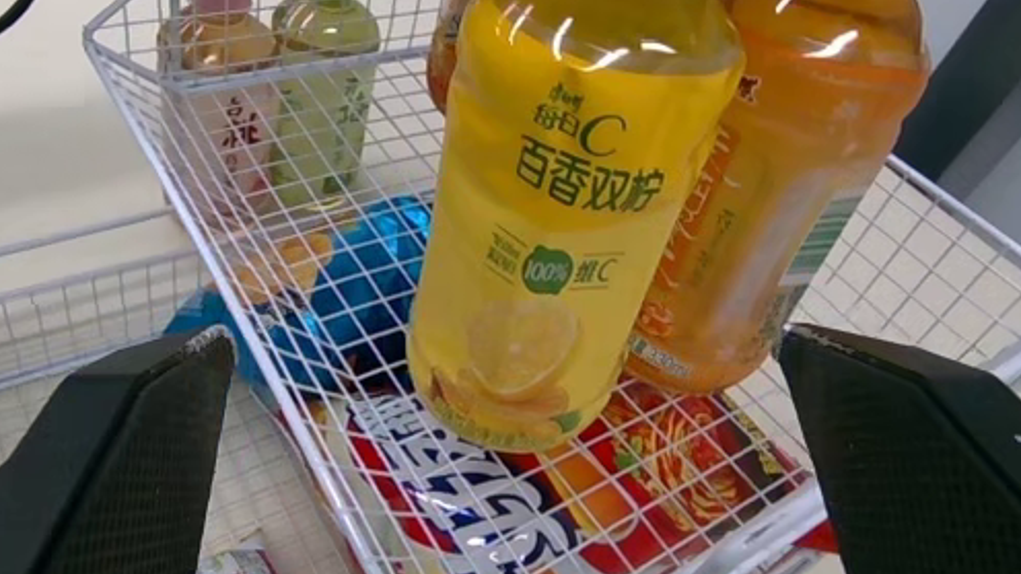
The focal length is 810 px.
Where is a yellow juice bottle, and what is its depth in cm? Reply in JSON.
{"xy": [595, 81], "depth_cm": 15.1}
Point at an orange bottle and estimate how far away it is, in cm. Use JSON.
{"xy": [832, 81], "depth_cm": 19.2}
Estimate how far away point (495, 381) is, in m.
0.219
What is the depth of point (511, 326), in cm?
20.4
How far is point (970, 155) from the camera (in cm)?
77.3
